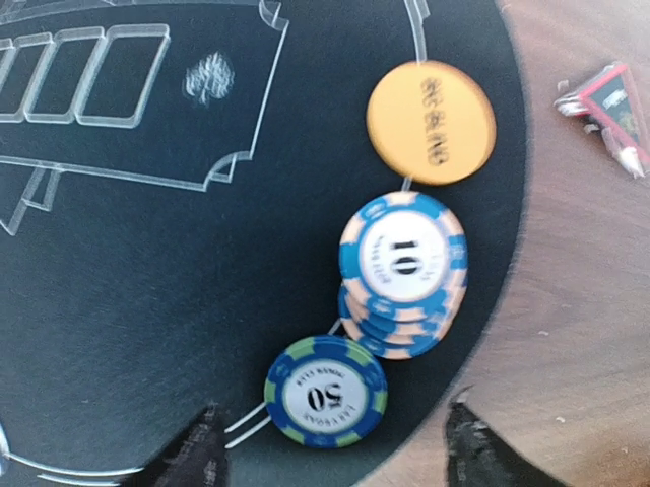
1. What lateral offset do the fingertips have to make up to be aligned with the orange big-blind disc?
1.4in right.
2. Question for the scene: gripper goes 1.1in ahead in its facing direction — is the orange big-blind disc still beyond it? Yes or no?
Yes.
3. Per the end effector's camera, does it need to go up or down to point at the orange big-blind disc?
Up.
